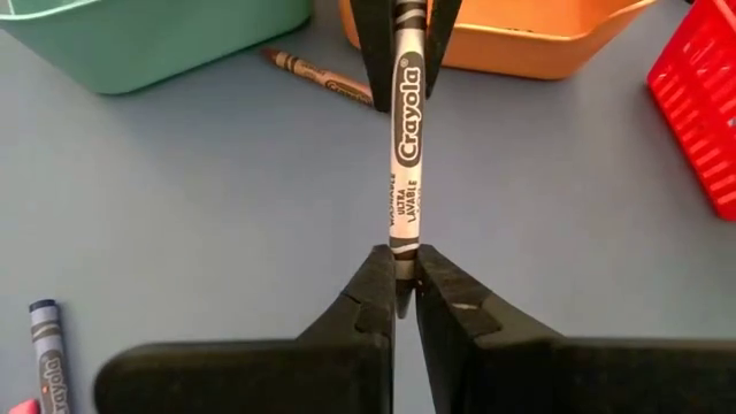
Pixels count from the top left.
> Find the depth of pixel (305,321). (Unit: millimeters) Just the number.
158
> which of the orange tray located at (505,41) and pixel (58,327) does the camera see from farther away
orange tray located at (505,41)
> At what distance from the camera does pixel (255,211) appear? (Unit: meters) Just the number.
0.176
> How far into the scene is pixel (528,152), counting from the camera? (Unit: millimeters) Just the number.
192
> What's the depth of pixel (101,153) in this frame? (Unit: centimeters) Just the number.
18.5
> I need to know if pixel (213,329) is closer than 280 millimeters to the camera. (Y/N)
Y
